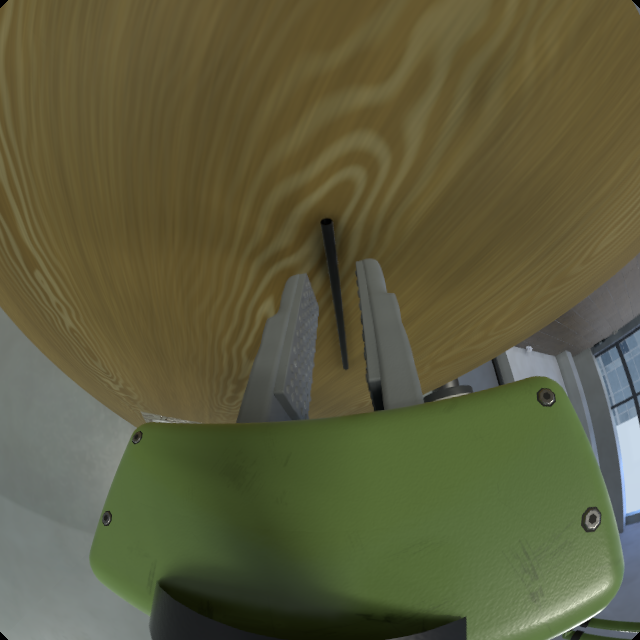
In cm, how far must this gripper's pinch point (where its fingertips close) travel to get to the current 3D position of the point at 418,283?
5.9

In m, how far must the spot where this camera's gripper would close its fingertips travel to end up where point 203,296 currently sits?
0.09

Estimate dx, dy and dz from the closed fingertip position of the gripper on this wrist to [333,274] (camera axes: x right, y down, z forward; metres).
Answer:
(-0.001, 0.001, 0.003)

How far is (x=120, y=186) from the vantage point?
0.09m

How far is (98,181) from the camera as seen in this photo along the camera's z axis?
3.32 inches

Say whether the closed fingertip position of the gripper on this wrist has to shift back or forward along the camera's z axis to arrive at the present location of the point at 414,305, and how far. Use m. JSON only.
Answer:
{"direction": "forward", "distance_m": 0.042}

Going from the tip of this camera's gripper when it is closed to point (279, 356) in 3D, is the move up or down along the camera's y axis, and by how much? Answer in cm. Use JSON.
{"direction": "down", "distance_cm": 3.8}

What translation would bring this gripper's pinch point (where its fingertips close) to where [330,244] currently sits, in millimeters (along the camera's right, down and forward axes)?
(-4, -11, -16)

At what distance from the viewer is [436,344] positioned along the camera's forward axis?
0.802 ft

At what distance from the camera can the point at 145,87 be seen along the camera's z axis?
5.7cm

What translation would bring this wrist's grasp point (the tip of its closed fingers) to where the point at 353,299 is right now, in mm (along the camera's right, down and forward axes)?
(13, 12, 33)

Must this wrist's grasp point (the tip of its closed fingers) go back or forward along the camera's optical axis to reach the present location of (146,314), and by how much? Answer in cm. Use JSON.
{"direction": "forward", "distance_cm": 3.5}

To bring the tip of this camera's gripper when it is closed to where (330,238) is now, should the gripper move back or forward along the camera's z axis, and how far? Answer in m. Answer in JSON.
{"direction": "back", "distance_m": 0.019}

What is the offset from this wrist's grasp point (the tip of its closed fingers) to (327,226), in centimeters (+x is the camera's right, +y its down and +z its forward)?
(-0.5, -1.7, -2.6)

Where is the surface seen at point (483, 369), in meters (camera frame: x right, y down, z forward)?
(1.432, 0.433, 2.035)

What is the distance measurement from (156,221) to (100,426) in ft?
3.50

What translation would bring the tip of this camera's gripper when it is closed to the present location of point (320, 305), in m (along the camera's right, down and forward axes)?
(-0.008, 0.016, 0.038)

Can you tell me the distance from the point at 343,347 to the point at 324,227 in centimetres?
12.6

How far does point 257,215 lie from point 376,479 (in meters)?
0.12

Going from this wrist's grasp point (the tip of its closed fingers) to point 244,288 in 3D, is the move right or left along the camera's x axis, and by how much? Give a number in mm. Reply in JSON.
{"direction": "left", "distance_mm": 56}
